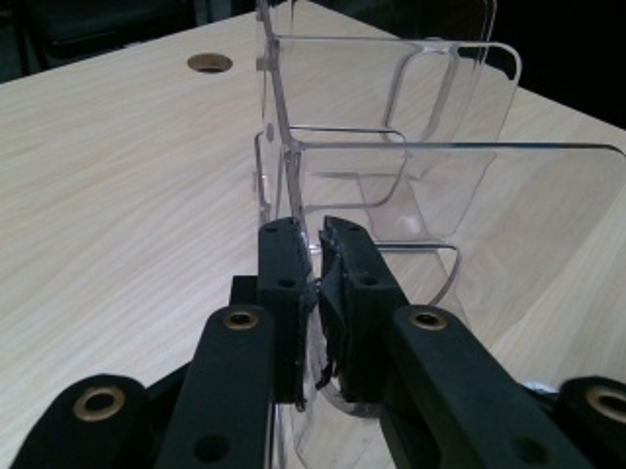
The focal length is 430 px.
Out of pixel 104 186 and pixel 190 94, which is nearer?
pixel 104 186

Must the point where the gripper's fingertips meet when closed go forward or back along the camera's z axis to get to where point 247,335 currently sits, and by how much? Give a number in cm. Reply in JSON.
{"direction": "back", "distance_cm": 4.8}

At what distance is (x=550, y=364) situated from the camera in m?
0.26

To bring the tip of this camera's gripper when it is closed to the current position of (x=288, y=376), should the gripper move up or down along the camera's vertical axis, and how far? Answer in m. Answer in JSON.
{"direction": "down", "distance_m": 0.020}

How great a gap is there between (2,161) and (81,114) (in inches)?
3.20

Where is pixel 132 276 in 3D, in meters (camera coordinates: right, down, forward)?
(-0.112, 0.026, 0.253)

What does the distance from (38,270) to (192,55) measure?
0.32m

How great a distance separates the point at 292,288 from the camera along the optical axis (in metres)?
0.08

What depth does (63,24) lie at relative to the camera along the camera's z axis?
0.93 meters

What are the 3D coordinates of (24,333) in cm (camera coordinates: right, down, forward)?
(-15.7, 5.4, 21.6)

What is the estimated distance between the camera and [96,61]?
1.408 ft

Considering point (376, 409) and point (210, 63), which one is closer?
point (376, 409)

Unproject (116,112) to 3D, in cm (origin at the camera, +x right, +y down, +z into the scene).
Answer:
(-17.9, -11.1, 36.9)

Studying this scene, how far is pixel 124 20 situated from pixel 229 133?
86.2cm

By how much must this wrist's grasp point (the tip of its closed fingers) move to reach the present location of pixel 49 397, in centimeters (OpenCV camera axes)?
(-12.8, 7.3, 8.3)

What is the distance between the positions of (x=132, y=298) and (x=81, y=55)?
97.2 centimetres

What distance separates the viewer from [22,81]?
0.39 m

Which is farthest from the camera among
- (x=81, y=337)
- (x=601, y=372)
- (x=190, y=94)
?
(x=190, y=94)

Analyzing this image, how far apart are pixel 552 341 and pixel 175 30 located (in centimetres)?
116.7

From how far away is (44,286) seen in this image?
23.8cm

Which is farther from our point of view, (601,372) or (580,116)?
(580,116)

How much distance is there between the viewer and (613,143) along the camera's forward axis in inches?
17.58

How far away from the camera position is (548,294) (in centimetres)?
29.4

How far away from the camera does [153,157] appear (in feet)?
1.09

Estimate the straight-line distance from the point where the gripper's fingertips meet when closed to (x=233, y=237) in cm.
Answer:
18.2

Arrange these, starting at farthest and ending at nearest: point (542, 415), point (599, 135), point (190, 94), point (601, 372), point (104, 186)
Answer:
1. point (599, 135)
2. point (190, 94)
3. point (104, 186)
4. point (601, 372)
5. point (542, 415)

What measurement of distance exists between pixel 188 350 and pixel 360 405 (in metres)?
0.17
